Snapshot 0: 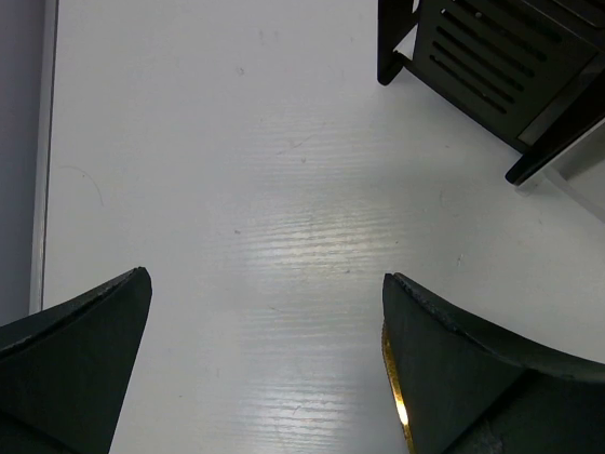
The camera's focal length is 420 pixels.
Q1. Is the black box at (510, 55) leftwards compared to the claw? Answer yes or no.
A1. no

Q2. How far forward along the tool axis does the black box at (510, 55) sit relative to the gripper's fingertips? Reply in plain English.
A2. Along the tool axis, the black box at (510, 55) sits beyond the tool tip by 9.0 cm.

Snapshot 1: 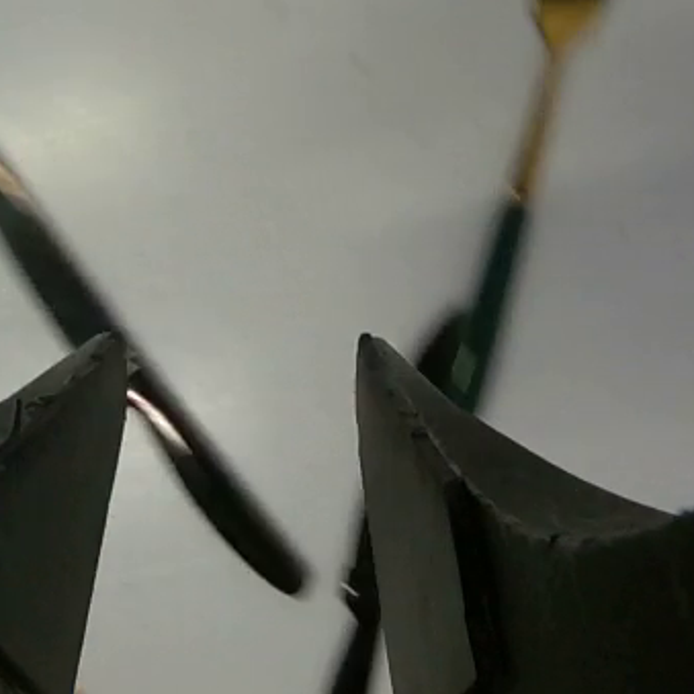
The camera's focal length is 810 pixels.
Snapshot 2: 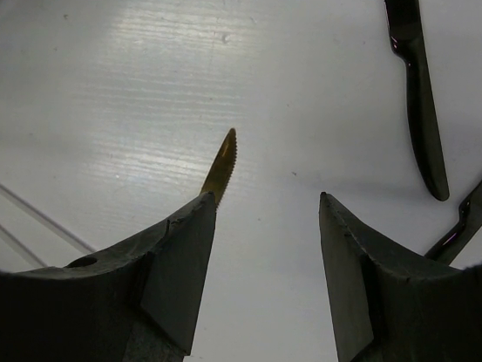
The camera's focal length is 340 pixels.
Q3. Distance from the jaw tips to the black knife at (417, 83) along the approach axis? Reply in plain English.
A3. The axial distance from the jaws to the black knife at (417, 83) is 9.3 cm.

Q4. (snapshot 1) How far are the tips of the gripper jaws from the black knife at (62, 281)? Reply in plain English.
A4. The black knife at (62, 281) sits 15.9 cm from the gripper's fingertips.

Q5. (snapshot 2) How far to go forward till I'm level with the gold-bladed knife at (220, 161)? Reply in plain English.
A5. Looking down the gripper's axis, the fingertips are behind the gold-bladed knife at (220, 161) by 6.9 cm.

